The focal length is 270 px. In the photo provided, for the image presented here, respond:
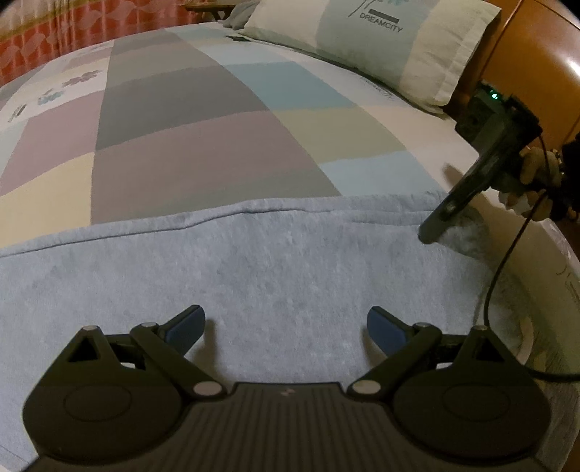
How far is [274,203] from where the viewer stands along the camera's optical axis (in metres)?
0.26

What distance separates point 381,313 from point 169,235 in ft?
0.59

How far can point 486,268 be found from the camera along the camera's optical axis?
0.825 ft

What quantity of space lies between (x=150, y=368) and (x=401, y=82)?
0.64 metres

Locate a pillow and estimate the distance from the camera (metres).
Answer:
(376, 39), 0.448 metres

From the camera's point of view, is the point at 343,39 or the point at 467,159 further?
the point at 343,39

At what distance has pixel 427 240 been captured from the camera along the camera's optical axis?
250mm

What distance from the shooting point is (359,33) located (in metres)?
0.46

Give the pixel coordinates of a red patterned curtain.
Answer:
(55, 32)

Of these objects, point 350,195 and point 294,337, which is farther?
point 350,195

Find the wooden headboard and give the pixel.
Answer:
(537, 62)

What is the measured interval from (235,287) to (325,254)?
0.08 m

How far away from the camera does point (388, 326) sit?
0.12 metres

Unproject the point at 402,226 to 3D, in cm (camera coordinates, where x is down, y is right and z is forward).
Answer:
(-1.8, 12.1, 26.4)

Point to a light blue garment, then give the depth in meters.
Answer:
(253, 261), 0.217 meters

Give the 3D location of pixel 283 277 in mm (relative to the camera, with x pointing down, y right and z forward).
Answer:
(27, -3, 213)

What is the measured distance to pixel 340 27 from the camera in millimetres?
478

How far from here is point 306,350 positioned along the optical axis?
0.18 meters

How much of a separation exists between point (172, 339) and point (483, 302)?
0.924 ft

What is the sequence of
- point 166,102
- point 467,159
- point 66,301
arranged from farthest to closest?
1. point 467,159
2. point 166,102
3. point 66,301

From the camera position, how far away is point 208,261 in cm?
21.0
